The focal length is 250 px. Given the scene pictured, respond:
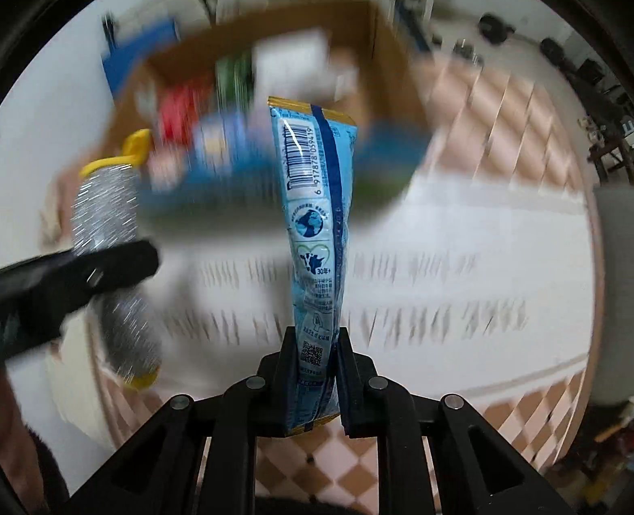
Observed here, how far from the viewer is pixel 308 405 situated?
0.102 metres

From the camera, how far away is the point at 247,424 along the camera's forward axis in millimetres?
58

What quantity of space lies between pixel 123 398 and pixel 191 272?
257mm

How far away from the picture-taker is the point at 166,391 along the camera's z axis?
0.245m

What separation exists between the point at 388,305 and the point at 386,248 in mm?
54

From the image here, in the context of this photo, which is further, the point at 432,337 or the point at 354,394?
the point at 432,337

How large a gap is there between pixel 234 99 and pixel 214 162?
8.2cm

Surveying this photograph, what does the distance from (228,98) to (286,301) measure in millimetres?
236

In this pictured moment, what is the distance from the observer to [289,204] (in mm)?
87

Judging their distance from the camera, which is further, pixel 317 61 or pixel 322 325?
pixel 317 61

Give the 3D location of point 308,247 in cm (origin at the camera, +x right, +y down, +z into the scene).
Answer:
(-0.3, -0.3, 8.9)

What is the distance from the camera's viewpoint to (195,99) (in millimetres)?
249

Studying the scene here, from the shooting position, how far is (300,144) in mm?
84

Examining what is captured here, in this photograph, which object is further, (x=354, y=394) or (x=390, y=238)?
(x=390, y=238)

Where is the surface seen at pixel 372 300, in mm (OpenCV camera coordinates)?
(52, 40, 228)

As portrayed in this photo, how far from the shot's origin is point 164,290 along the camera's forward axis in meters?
0.259

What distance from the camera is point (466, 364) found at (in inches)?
8.15

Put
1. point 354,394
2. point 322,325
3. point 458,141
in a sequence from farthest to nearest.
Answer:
point 458,141
point 322,325
point 354,394

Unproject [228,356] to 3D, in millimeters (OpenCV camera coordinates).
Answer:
(-94, 104, 240)

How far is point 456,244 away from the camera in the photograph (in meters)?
0.222

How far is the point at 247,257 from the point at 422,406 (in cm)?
21.6

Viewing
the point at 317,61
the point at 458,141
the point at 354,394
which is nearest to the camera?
the point at 354,394

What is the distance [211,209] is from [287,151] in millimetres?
205
